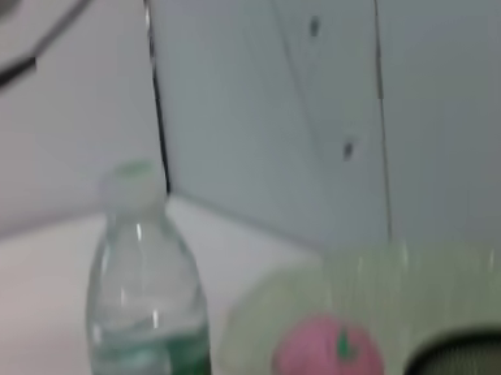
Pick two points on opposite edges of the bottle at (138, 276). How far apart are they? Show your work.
Real size ≈ 5.2 cm
Opposite edges: (90, 276), (198, 276)
Size in the image = 198 - 90 = 108 px
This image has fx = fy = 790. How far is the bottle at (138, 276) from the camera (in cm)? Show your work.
Depth = focal length × real size / size in the image = 790 × 5.2 / 108 = 38.0 cm
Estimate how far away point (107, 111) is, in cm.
92.3
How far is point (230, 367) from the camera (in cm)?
45.3
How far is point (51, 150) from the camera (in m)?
0.891
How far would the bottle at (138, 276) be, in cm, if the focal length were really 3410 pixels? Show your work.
Depth = focal length × real size / size in the image = 3410 × 5.2 / 108 = 164.2 cm
